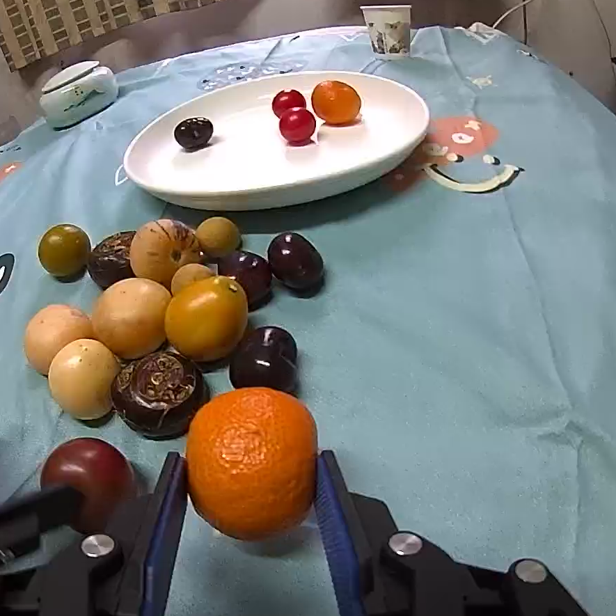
Input: Would the paper cup have to move rightward in the image to sit directly above or below the orange near (253, 440)?
Output: no
Input: With x increasing toward the image's left edge, which of the paper cup or the orange near (253, 440) has the larger x?
Output: the orange
Input: After exchanging the positions of the orange near (253, 440) and the smaller tomato near (295, 122), would the camera see the smaller tomato near (295, 122) as the more distant of the two?
Output: no
